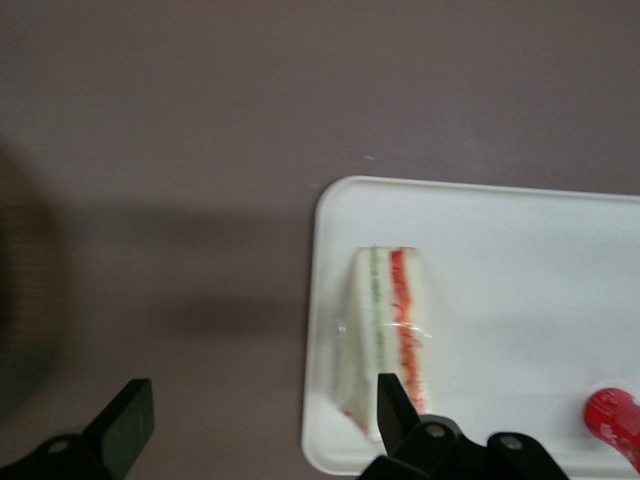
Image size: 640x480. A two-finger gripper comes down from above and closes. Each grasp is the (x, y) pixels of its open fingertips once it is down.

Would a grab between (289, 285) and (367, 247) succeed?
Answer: No

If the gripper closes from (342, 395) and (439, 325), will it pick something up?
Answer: No

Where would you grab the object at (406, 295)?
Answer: [[336, 361], [443, 360]]

